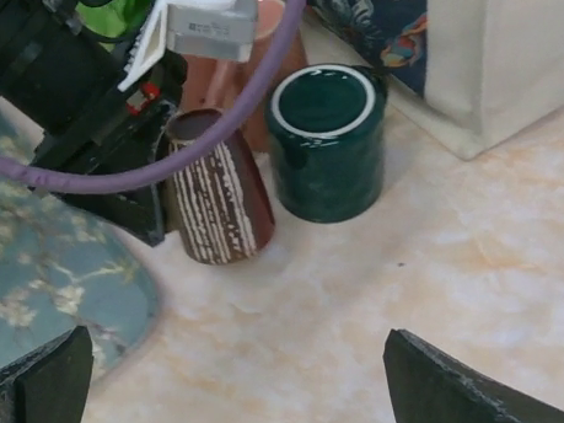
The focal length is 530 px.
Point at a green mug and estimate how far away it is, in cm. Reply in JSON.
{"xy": [327, 106], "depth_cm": 35.9}
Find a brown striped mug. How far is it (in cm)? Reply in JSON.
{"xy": [219, 204], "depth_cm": 32.2}
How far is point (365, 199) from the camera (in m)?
0.400
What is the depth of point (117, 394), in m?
0.370
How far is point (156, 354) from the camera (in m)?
0.380
